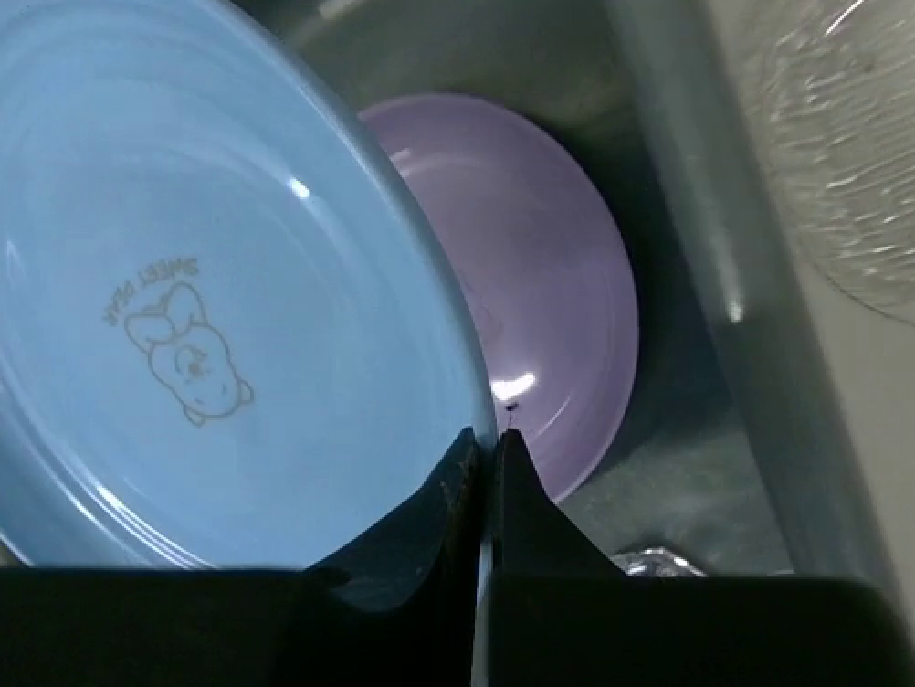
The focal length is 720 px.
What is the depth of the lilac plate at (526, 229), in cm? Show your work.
Real span ≈ 15.8 cm
Opposite edges: (454, 95), (609, 444)
Apparent span = √((609 − 454)² + (444 − 95)²) = 382 px
Distance from the camera = focal length × real span ÷ apparent span = 720 × 15.8 ÷ 382 = 29.8 cm
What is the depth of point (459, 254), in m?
0.325
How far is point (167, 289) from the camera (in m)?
0.181
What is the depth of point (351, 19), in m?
0.344
